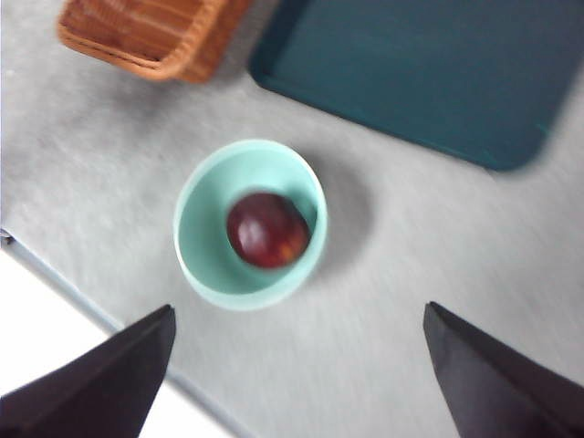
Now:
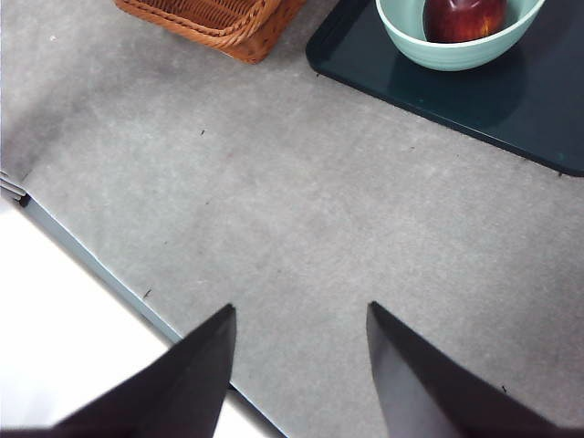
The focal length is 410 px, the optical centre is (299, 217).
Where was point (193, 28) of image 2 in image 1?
[133, 62]
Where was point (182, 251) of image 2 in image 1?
[154, 276]
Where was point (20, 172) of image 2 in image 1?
[1, 213]
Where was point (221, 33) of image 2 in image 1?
[158, 65]
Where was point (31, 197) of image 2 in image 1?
[13, 237]
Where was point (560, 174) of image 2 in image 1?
[489, 172]
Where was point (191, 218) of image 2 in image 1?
[158, 244]
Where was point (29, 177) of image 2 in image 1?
[9, 217]
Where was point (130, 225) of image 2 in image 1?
[104, 256]
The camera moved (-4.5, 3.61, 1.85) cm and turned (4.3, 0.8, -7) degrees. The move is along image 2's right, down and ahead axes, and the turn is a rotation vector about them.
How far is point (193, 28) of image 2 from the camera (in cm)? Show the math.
Match in image 1: (133, 62)
Lens distortion: small
Corrected for the turn = (133, 62) rotated by (-4.3, -0.8, 7) degrees = (149, 77)
Disparity in y = 77 - 28 = 49 px
Pixels from centre = 77 - 217 = -140 px
Depth = (focal length · move down - pixels from centre · move ahead) / disparity = (410 · 3.61 - (-140) · 1.85) / 49 = (1480.1 - (-259)) / 49 = 1739.1 / 49 = 35.5 cm
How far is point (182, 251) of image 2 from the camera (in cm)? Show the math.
Match in image 1: (154, 276)
Lens distortion: small
Corrected for the turn = (154, 276) rotated by (-4.3, -0.8, 7) degrees = (138, 289)
Disparity in x = 138 - 182 = -44 px
Pixels from centre = 138 - 299 = -161 px
Depth = (focal length · move right - pixels from centre · move ahead) / disparity = (410 · (-4.5) - (-161) · 1.85) / (-44) = (-1845 - (-297.85)) / (-44) = -1547.15 / (-44) = 35.2 cm
